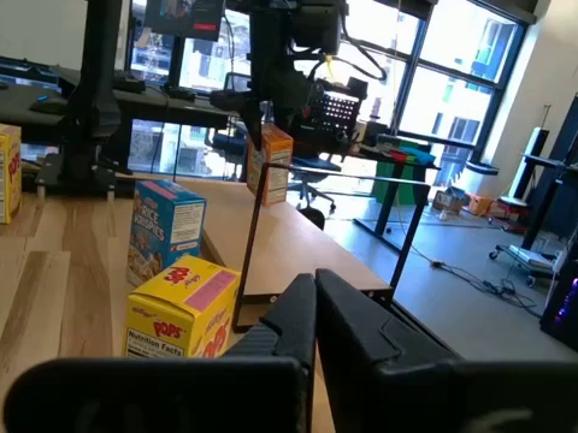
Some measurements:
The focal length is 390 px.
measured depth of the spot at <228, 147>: 9.8 ft.
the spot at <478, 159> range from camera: 16.2 ft.
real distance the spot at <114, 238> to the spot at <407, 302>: 7.1 ft.
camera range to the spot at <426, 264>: 10.3 ft.
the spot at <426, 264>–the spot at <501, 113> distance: 8.5 ft.
